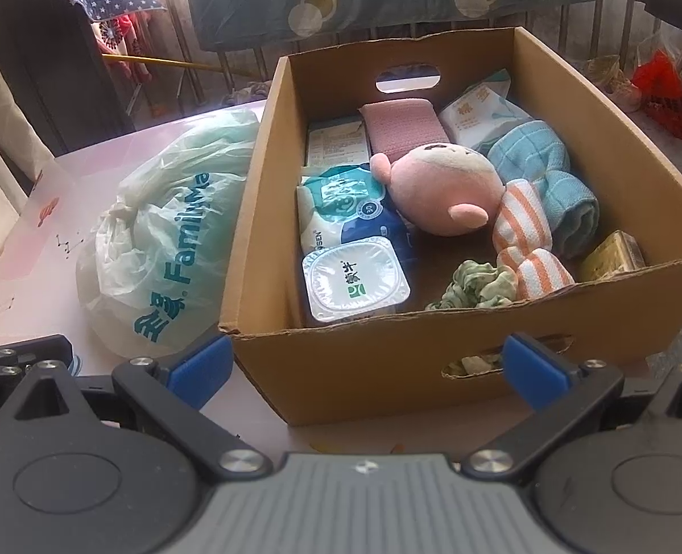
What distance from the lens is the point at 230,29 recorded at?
4.510ft

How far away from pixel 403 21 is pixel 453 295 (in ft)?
4.553

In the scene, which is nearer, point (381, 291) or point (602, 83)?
point (381, 291)

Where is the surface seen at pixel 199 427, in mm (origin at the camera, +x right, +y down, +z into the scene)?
(-25, 27, 68)

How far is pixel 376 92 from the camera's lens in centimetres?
49.3

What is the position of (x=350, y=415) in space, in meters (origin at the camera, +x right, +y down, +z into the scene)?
(0.006, 0.096, 0.282)

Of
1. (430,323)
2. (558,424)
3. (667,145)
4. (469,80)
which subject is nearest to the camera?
(558,424)

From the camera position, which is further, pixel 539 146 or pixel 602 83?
pixel 602 83

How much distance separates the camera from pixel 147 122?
152.0 centimetres

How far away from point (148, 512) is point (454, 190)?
312 mm

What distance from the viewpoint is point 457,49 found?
1.474 feet

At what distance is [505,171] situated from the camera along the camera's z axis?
38.7 cm

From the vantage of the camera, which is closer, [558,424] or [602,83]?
[558,424]

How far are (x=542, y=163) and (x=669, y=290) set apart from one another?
0.598 feet

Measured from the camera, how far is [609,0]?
44.19 inches

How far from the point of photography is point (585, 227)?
12.36 inches

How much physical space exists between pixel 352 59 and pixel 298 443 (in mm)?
423

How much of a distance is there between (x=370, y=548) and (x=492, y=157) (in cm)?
42.2

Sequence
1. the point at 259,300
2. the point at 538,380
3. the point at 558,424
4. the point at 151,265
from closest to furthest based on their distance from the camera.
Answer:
the point at 558,424 < the point at 538,380 < the point at 259,300 < the point at 151,265

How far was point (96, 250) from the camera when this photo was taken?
32.1 centimetres

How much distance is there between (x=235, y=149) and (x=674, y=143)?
5.101 ft

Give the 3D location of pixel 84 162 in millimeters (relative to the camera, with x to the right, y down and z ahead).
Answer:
(-456, -190, 625)

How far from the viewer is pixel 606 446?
5.4 centimetres
